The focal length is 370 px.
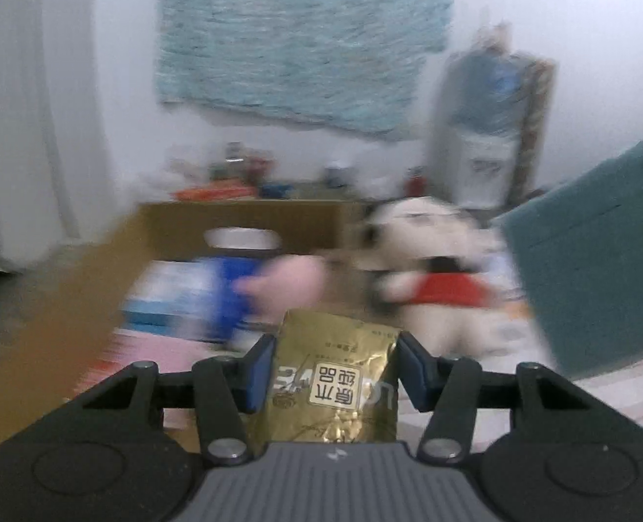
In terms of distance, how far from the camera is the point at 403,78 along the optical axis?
157.8 centimetres

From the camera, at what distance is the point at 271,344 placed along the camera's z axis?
0.13 m

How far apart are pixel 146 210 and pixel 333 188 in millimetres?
1409

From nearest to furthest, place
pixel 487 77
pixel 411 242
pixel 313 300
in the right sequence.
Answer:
pixel 313 300, pixel 411 242, pixel 487 77

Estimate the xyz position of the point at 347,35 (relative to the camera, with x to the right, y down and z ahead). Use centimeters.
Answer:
(11.3, -104.2, 146.1)

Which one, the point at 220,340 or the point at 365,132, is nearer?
the point at 220,340

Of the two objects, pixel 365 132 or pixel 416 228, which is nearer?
pixel 416 228

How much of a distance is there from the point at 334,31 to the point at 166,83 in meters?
0.81

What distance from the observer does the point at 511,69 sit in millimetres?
1349

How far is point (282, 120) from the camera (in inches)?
65.48

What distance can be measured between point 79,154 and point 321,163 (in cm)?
113.3

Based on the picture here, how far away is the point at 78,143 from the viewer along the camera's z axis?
1.09 m

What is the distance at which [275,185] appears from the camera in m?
1.70

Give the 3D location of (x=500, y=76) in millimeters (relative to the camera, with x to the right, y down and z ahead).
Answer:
(799, -838, 1359)

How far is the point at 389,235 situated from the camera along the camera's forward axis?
1.296 feet

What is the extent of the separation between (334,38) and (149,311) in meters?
1.56

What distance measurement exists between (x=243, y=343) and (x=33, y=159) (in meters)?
1.23

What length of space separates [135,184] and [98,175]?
18.4cm

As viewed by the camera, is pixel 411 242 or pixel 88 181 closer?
pixel 411 242

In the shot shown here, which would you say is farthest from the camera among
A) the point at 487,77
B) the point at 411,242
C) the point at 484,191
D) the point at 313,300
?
the point at 484,191

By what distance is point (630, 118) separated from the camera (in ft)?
5.10

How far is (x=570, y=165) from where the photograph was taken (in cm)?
170.7

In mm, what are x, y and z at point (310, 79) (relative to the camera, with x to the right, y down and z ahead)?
(-58, -841, 1557)
